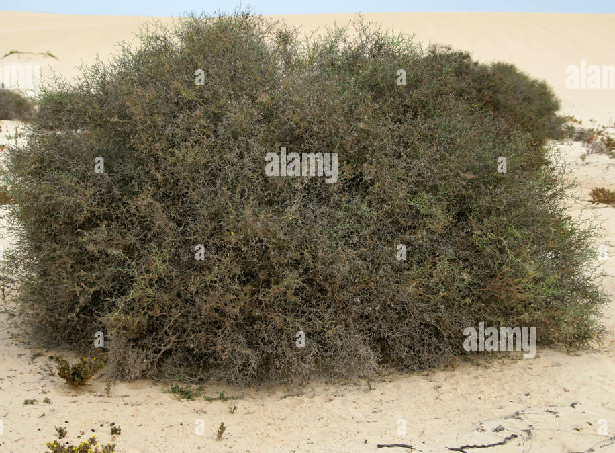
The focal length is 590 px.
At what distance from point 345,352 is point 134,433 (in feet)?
5.59

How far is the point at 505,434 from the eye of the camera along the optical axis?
408 centimetres

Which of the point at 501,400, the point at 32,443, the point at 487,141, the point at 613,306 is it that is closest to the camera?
the point at 32,443

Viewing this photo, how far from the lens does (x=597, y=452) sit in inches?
149

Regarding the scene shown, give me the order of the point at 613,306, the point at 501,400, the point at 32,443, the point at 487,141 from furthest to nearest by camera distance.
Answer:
the point at 613,306
the point at 487,141
the point at 501,400
the point at 32,443

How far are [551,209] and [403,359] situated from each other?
2151 millimetres

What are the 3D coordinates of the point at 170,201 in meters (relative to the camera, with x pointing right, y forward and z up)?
(-1.14, 4.90, 0.21)

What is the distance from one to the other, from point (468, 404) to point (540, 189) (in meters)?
2.26

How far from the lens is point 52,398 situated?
15.2 feet

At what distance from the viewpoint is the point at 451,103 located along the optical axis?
18.5ft

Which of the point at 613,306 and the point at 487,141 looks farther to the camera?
the point at 613,306

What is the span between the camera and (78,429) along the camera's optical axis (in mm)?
4165

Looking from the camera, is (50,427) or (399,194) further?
(399,194)

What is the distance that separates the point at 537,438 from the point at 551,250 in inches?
87.1

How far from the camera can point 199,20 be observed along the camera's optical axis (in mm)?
5658

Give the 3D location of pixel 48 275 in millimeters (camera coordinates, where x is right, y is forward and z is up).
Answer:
(-2384, 5454, -446)

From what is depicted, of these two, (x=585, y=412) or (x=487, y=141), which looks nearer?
(x=585, y=412)

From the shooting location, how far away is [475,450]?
154 inches

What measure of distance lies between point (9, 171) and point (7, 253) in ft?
3.18

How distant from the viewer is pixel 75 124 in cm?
559

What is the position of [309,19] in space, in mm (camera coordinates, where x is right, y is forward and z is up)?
(132, 45715, 16214)

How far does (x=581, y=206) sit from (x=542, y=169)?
237 inches

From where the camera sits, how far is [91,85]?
5.68m
